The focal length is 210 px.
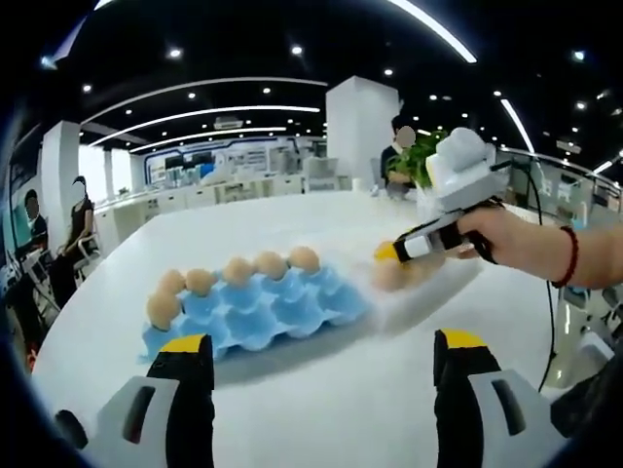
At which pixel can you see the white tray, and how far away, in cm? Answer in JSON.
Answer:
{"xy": [428, 288], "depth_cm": 27.2}

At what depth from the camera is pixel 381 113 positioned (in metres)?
3.186

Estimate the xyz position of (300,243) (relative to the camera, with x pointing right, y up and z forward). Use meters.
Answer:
(-0.041, -0.010, 0.453)

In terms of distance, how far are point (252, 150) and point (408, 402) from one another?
6758mm

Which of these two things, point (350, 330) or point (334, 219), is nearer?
point (350, 330)

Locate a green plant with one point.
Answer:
(423, 156)

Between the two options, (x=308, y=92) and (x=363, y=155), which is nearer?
(x=363, y=155)

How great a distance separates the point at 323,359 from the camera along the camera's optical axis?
0.562 ft

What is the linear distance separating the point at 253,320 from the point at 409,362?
0.157m

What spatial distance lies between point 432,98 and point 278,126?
4.527 meters

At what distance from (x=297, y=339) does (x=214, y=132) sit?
6.797 metres

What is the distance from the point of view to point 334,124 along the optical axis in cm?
365.1

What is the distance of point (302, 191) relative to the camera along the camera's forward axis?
9.659ft

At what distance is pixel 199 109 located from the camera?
377.9 cm

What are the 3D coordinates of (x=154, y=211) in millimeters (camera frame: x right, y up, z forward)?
(-2707, 453, 2581)

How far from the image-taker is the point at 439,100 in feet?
10.921

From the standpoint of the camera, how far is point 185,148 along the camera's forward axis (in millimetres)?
5005

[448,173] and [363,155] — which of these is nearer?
[448,173]

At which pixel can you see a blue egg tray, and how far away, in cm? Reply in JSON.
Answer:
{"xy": [263, 312], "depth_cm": 18.9}

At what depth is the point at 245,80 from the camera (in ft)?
9.530
